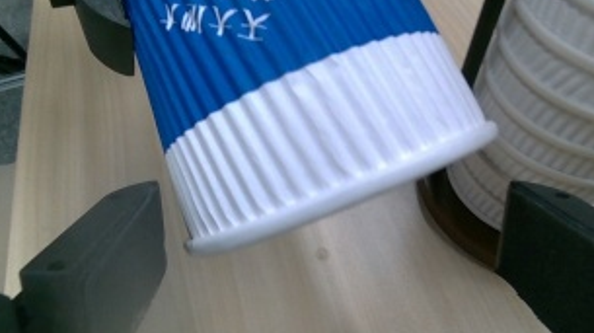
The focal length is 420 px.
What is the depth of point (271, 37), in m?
0.071
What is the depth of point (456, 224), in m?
0.192
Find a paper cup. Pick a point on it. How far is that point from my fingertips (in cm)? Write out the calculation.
Where the fingertips would meet: at (326, 201), depth ~ 11.2 cm
Paper cup: at (316, 104), depth ~ 7.0 cm
Forward = object depth - fingertip depth = 7.0 - 11.2 = -4.2 cm
Right of the fingertips ~ -0.5 cm
Down from the fingertips ~ -1.8 cm
Straight-line distance = sqrt(forward**2 + right**2 + down**2) = sqrt((-4.2)**2 + (-0.5)**2 + (-1.8)**2) = 4.6 cm
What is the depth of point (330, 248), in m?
0.201
